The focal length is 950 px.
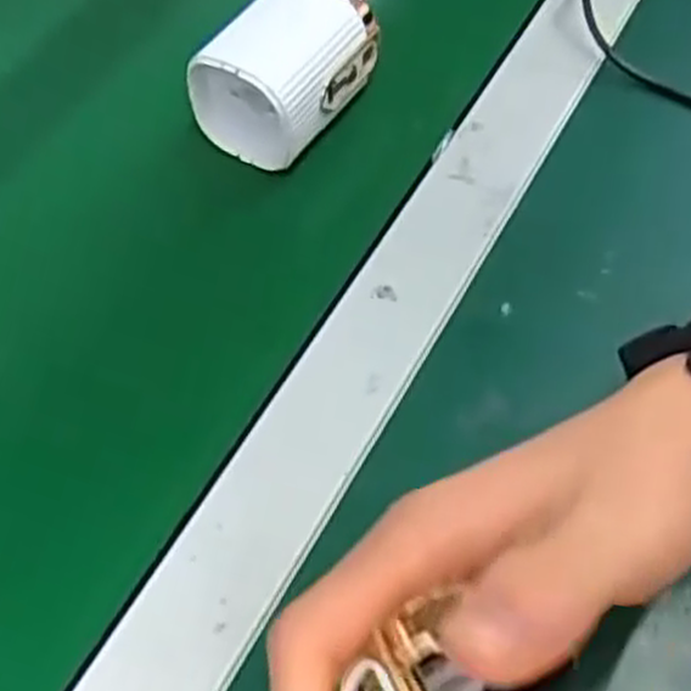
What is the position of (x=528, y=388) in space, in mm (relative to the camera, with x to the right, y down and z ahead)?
(67, 16, 352)

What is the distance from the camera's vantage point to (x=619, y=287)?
0.368 m

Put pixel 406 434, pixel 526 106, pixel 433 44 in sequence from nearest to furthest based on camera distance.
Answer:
1. pixel 406 434
2. pixel 526 106
3. pixel 433 44

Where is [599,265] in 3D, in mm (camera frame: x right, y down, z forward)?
(99, -31, 372)

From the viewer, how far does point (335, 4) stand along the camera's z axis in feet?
1.319

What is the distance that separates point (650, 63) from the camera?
0.434m

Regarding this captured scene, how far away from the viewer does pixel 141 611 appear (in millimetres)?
310

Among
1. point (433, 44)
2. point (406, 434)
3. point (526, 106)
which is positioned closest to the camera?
point (406, 434)

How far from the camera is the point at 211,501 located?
1.074ft

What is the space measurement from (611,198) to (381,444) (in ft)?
0.477

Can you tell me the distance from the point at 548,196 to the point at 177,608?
0.218m

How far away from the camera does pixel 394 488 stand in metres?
0.333

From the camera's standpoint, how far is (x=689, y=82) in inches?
16.98

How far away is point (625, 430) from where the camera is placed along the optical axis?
258 millimetres

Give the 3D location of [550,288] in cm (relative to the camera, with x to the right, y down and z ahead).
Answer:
(7.9, -2.2, 37.1)

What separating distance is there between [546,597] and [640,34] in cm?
32.9

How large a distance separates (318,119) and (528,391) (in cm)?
15.0

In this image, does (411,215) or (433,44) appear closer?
(411,215)

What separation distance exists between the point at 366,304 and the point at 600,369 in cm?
9.0

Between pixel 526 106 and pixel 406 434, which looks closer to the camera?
pixel 406 434

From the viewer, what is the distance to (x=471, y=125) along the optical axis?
42.3 centimetres
